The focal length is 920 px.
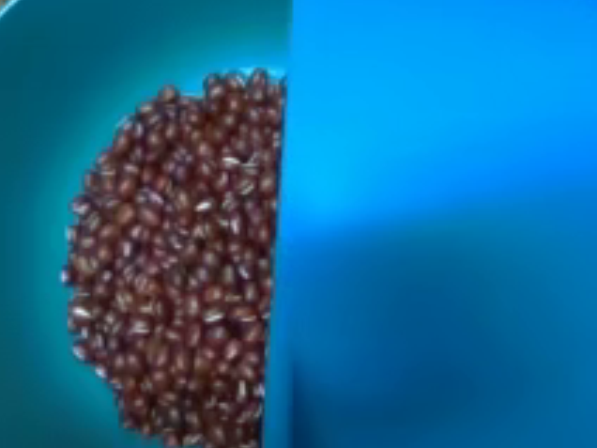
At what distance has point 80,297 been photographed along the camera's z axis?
0.933 feet

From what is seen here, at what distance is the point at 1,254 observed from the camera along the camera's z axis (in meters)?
0.273

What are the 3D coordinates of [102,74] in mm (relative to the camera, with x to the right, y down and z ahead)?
(-61, -46, 283)

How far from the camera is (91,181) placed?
0.291 m

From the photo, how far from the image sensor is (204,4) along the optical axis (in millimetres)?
277

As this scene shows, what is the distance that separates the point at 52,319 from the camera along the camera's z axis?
283mm

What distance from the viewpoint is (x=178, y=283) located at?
0.882ft

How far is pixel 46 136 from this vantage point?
281 millimetres

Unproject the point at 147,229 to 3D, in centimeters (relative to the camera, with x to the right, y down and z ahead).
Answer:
(-4.6, 0.2, 27.7)

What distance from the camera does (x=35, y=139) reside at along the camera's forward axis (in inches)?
10.93

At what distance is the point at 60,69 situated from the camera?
0.272 metres

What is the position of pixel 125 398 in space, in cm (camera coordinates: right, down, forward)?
(-5.3, 5.3, 27.5)
